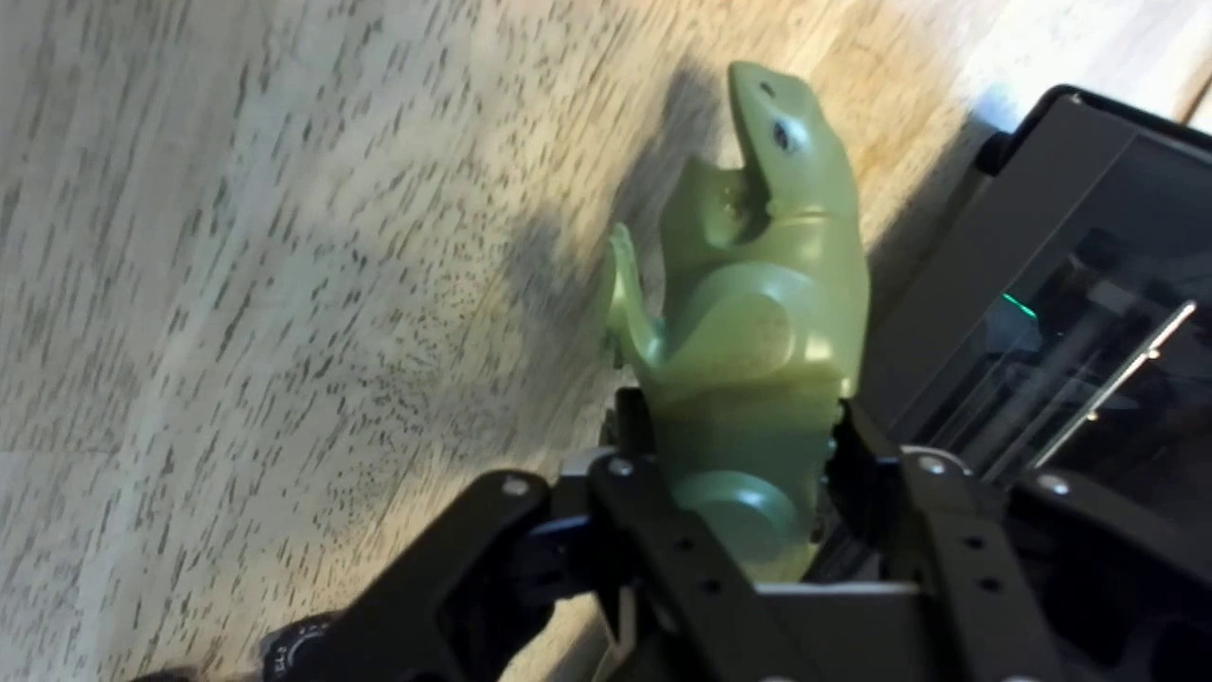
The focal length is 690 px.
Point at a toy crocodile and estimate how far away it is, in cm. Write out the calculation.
Position in the image: (746, 358)
Endpoints: (602, 300), (863, 337)
Size in the image = √((863 − 602)² + (337 − 300)²) = 264 px
True size ≈ 5.4 cm
Depth = focal length × true size ÷ size in the image = 690 × 5.4 ÷ 264 = 14.1 cm
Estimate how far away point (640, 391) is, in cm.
15.7
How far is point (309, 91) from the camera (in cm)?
12.2
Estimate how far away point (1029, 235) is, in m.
0.218
